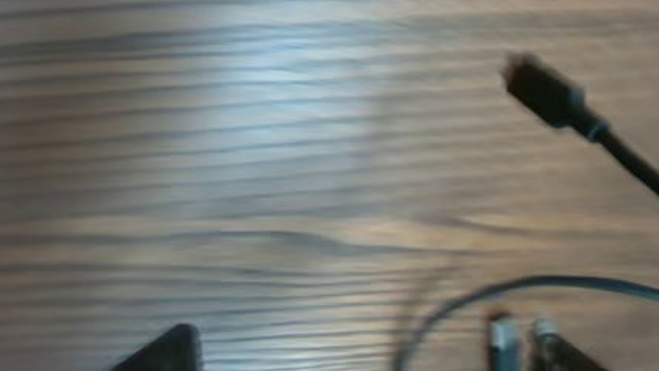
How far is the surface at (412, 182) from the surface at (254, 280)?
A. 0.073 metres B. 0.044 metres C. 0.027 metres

A

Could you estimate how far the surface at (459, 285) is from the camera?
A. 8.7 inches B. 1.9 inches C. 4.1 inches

A

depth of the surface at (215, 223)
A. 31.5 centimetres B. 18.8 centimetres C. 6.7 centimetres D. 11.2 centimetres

B

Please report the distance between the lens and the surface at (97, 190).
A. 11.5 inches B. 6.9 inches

B

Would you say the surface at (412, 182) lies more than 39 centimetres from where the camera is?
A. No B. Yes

A

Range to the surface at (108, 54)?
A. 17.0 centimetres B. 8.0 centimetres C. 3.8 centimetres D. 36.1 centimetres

A

